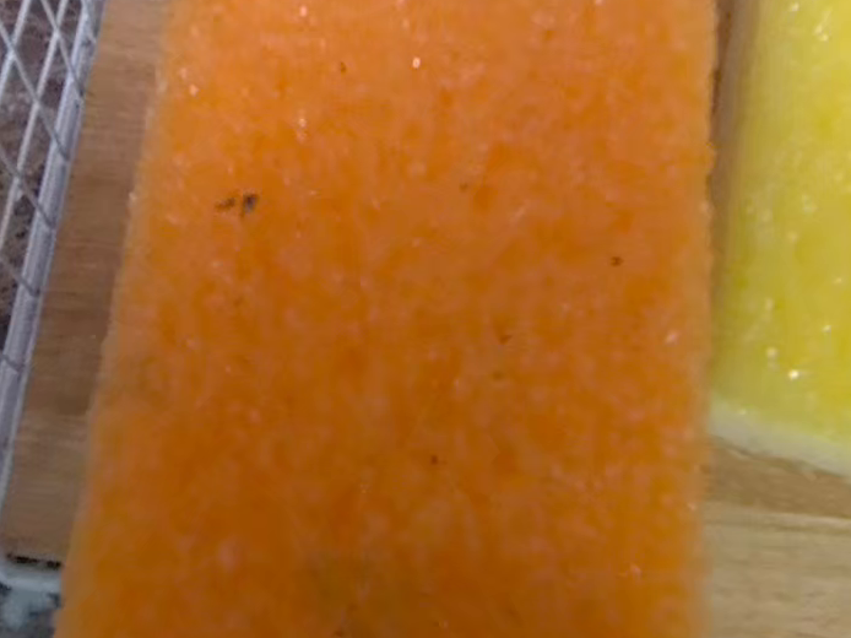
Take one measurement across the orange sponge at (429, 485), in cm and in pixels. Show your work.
Physical size ≈ 6.5 cm
Edges: (91, 451), (697, 513)
Size in the image = sqrt((697 - 91)^2 + (513 - 451)^2) = 609 px
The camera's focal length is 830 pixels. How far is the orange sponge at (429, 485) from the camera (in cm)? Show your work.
Depth = focal length * physical size / size in the image = 830 * 6.5 / 609 = 8.9 cm
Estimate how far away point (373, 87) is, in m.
0.100
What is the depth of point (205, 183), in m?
0.096
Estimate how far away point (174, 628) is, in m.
0.083
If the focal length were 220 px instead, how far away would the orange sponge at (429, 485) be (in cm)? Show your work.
Depth = focal length * physical size / size in the image = 220 * 6.5 / 609 = 2.3 cm
